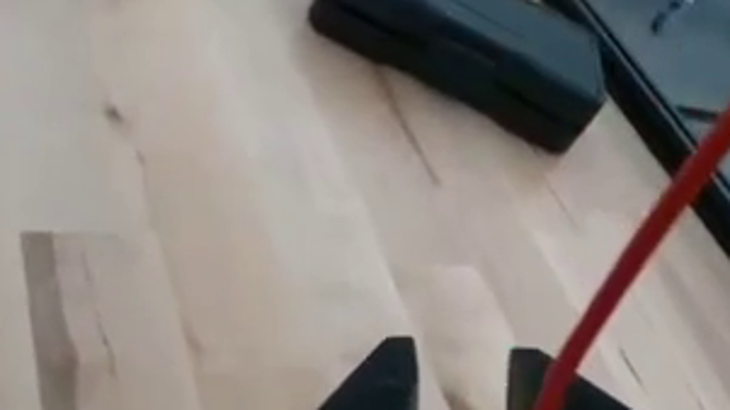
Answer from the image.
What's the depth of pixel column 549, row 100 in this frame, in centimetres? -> Pixel column 549, row 100 sits about 40.2 cm away.
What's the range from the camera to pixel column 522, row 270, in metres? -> I'd estimate 0.342 m.
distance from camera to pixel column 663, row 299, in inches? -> 14.7 in from the camera.
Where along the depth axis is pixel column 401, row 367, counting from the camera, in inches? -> Approximately 3.8 in.
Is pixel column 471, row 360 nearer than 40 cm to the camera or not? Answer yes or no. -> yes
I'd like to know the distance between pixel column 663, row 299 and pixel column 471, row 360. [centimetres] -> Just about 13.3 cm.
